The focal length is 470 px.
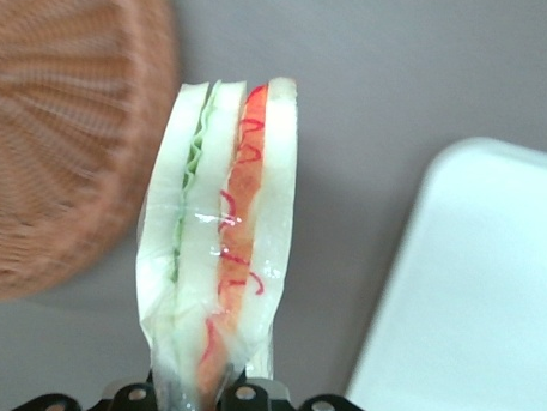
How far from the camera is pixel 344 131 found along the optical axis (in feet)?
1.027

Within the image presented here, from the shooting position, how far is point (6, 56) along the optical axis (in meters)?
0.291

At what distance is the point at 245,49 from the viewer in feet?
0.988

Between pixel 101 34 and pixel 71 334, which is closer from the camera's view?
pixel 101 34

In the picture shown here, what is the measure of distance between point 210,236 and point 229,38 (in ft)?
0.646

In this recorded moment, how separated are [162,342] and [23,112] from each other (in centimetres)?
24.1

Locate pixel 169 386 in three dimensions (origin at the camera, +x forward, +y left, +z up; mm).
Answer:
(122, 28, -49)

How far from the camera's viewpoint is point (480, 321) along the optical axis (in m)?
0.340

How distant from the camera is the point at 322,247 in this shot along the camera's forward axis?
13.06 inches

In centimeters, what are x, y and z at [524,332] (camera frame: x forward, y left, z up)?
(34.1, -17.8, -9.0)

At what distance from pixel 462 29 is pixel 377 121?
75 millimetres

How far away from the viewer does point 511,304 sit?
0.337 m

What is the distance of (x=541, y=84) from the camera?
30.4 centimetres

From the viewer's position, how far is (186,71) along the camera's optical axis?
0.995 ft

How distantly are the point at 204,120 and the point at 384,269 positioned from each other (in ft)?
0.697

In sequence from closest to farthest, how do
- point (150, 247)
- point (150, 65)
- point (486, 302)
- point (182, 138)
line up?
point (150, 247)
point (182, 138)
point (150, 65)
point (486, 302)

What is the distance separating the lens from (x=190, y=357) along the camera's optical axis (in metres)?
0.128

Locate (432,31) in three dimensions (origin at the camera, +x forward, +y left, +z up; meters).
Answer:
(0.298, -0.099, 0.109)

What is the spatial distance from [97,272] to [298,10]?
0.232 m

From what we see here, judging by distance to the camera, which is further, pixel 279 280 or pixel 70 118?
pixel 70 118

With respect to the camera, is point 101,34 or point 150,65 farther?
point 101,34

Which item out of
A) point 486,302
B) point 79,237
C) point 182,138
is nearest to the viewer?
point 182,138

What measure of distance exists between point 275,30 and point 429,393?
11.16 inches
